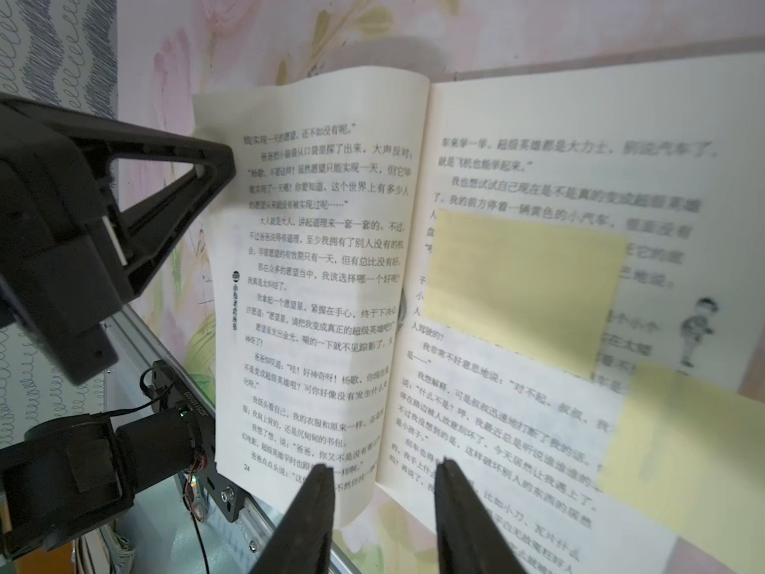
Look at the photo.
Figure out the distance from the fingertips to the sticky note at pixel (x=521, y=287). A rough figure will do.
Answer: That's about 0.09 metres.
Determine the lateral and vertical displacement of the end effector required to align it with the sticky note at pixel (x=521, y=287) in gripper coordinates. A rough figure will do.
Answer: Shift 0.06 metres to the right and 0.03 metres up.
